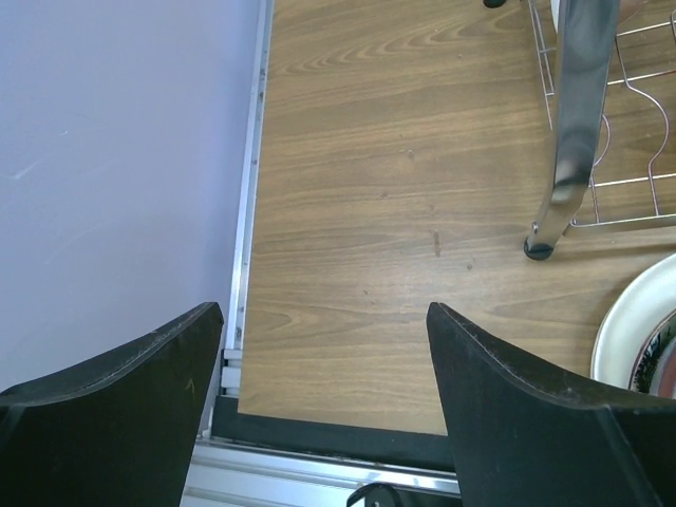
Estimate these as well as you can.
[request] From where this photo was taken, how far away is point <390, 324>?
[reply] ~38.4 centimetres
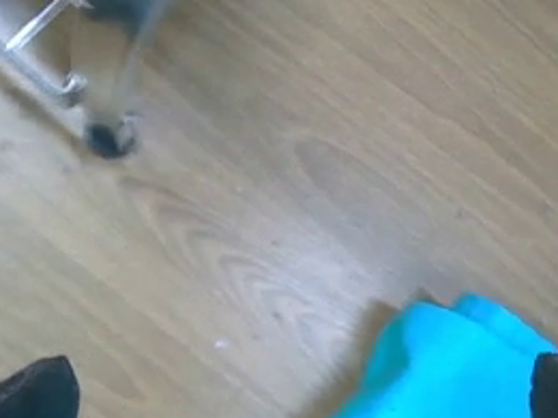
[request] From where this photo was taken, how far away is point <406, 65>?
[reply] ~43.8 centimetres
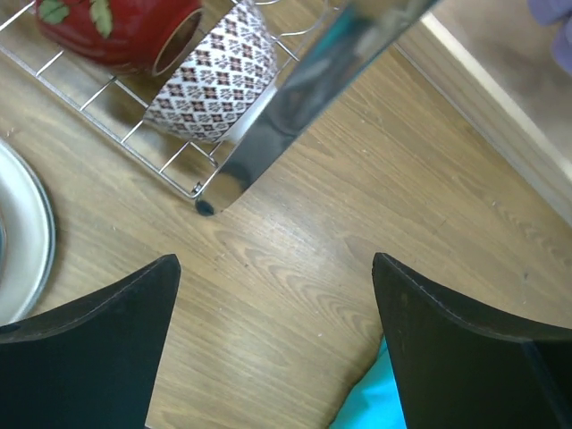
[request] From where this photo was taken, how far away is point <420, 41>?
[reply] ~37.5 centimetres
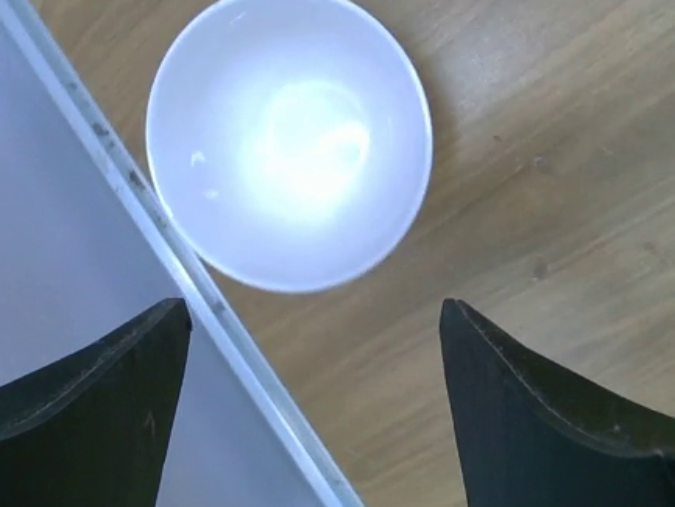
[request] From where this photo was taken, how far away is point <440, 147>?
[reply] ~28.2 centimetres
